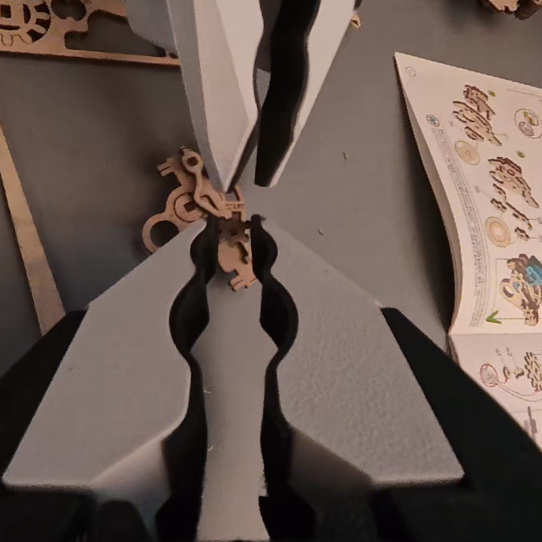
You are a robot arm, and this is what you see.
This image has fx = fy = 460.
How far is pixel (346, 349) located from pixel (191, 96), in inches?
Approx. 3.6 in
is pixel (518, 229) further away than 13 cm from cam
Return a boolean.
True
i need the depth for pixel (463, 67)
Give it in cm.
Approx. 26.9 cm
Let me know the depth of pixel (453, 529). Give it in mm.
Approx. 61 mm
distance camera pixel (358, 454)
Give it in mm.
Approx. 69 mm
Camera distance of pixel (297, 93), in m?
Approx. 0.150 m
